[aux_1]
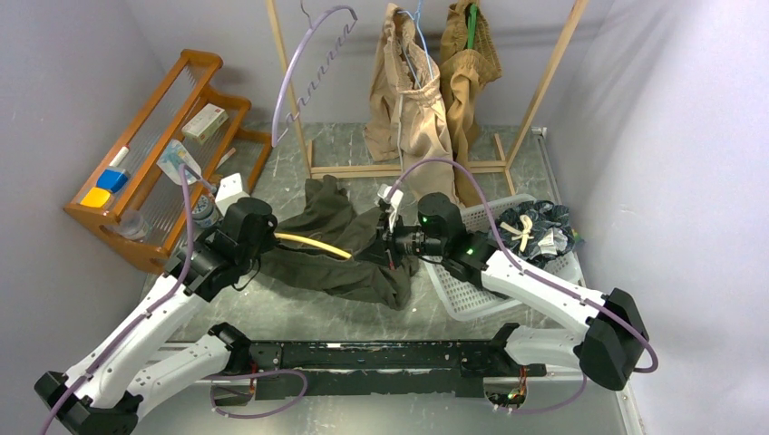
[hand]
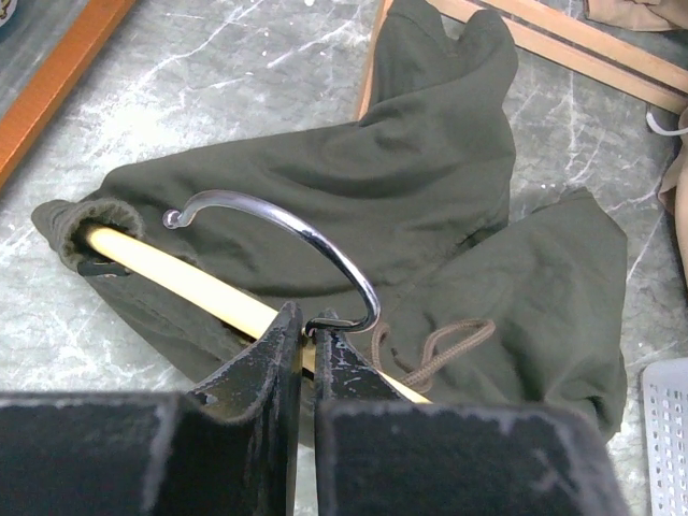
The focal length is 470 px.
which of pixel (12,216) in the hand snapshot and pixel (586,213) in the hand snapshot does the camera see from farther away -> Probably pixel (586,213) in the hand snapshot.
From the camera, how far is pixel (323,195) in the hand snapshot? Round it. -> Looks like 0.33 m.
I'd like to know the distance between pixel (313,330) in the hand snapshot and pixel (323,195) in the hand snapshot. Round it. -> About 0.22 m, straight-line.
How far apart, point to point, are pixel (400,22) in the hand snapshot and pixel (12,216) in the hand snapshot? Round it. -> They're about 0.30 m apart.
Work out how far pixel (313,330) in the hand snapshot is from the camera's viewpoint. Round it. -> Looks like 0.12 m.
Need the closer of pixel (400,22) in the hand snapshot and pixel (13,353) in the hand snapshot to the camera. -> That's pixel (13,353) in the hand snapshot.
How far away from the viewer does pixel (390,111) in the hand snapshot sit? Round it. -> Approximately 0.33 m.
